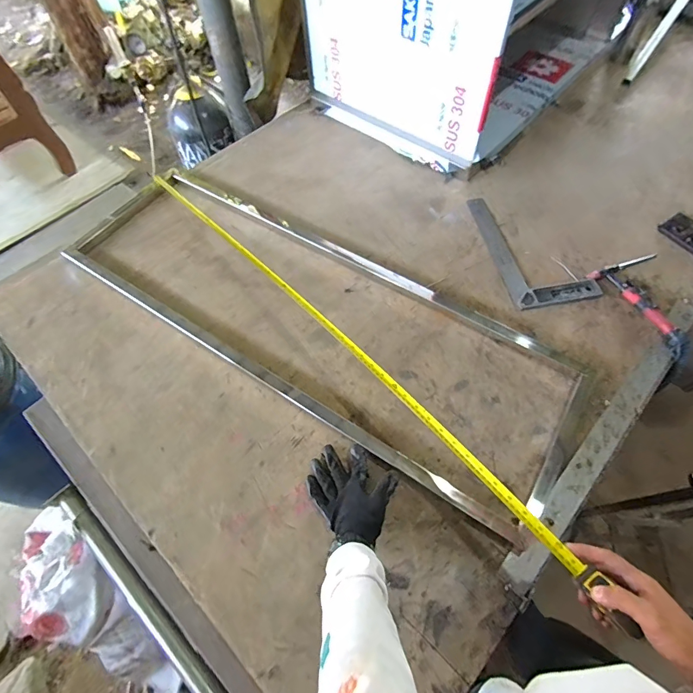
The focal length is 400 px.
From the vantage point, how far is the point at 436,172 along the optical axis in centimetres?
108.3

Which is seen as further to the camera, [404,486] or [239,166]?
[239,166]

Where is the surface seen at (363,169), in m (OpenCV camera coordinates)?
(0.045, -0.485, 1.100)

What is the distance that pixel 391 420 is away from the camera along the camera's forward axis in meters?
0.747

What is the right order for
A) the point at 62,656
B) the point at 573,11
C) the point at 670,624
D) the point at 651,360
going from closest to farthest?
the point at 670,624 < the point at 651,360 < the point at 573,11 < the point at 62,656

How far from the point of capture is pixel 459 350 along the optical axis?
81.6 cm

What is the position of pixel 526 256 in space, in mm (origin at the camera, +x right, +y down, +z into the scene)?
(420, -210, 936)

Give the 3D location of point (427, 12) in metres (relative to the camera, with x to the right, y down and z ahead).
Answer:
(0.169, -0.696, 0.836)

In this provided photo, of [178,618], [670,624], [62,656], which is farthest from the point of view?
[62,656]

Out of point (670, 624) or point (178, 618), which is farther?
point (178, 618)

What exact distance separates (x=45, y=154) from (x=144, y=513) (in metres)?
1.772

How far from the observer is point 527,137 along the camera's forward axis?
1.158m

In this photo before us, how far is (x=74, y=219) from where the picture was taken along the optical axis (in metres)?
1.633

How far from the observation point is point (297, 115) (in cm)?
122.4

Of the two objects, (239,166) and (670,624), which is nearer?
(670,624)

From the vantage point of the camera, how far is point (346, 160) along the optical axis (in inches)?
43.98

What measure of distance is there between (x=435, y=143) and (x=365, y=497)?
0.899 meters

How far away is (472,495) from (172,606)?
51.5cm

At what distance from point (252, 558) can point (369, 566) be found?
0.247 meters

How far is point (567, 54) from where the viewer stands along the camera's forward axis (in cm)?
130.6

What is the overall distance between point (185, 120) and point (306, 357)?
3.270ft

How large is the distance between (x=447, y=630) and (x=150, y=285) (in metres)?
0.877

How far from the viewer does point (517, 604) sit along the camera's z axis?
0.606 meters
